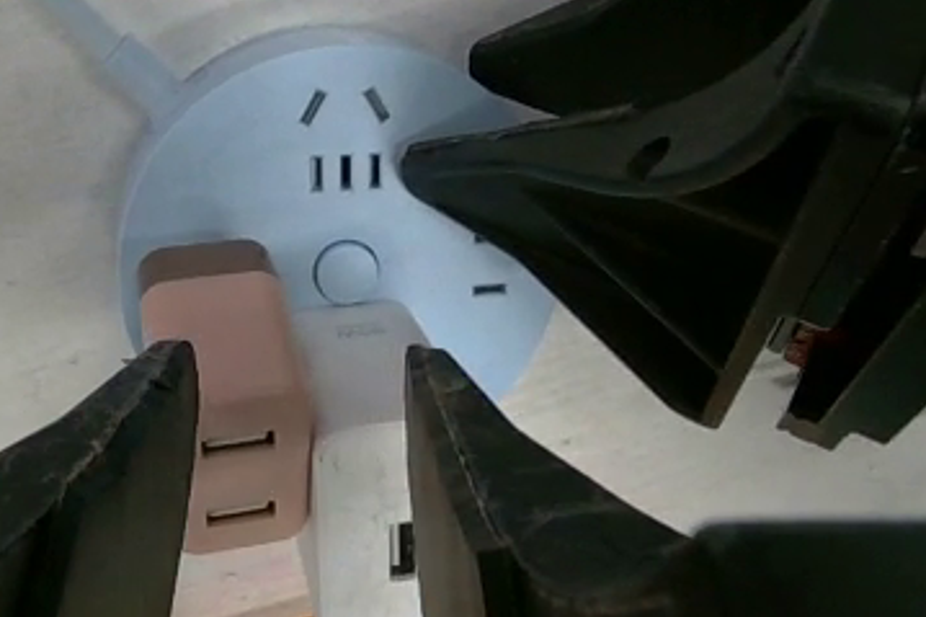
If the white adapter at (357, 543) is nudged a bit to the left in the camera view, does the horizontal gap between it and the brown-pink plug adapter at (212, 295) shrink?
yes
In a right-to-left scan of the image, is the brown-pink plug adapter at (212, 295) met after or before the midpoint?
after
